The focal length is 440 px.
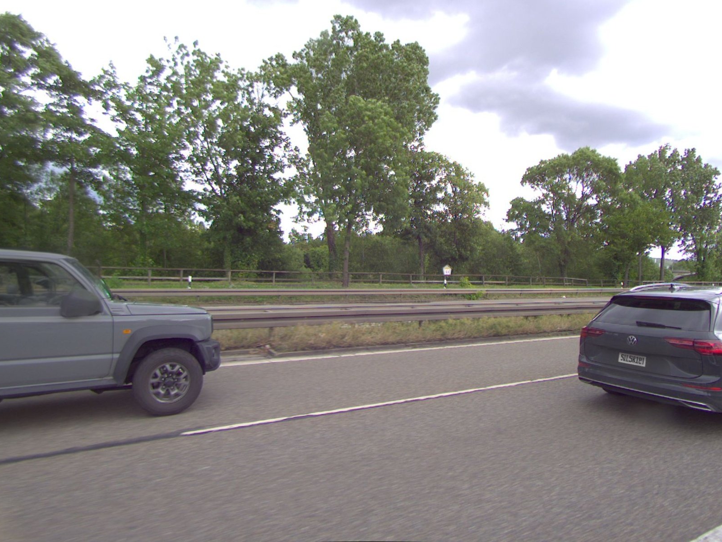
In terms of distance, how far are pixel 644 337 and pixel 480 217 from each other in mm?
35089

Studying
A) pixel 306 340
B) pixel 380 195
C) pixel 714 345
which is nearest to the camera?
pixel 714 345

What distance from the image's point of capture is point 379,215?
34.8 metres

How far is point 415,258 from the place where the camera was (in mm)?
38381

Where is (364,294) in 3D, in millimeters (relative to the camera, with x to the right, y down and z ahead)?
(240, 1307, 25782)

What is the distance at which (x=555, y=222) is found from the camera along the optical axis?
151ft

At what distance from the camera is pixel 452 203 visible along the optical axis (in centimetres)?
3951

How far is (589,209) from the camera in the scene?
49212 mm

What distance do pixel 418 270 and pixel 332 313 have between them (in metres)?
29.0

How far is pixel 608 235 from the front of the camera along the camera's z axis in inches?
1716

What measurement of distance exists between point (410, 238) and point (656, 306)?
37517 mm

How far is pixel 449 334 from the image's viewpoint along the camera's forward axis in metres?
10.7

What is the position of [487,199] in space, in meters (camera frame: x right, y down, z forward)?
(10.83, -5.88, 37.87)

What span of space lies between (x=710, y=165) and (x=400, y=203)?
54.3 metres

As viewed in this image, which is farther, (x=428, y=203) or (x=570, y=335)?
(x=428, y=203)

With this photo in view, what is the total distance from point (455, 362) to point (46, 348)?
18.8ft

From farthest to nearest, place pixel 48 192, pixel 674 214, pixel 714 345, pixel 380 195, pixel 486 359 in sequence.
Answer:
pixel 674 214 > pixel 48 192 > pixel 380 195 > pixel 486 359 > pixel 714 345

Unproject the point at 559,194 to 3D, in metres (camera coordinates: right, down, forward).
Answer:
(20.46, -7.53, 45.12)

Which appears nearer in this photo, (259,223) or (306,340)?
(306,340)

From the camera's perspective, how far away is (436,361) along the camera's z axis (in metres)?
7.74

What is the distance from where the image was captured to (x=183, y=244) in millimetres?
32437

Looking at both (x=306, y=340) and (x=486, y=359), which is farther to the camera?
(x=306, y=340)

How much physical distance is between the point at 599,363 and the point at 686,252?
84188mm
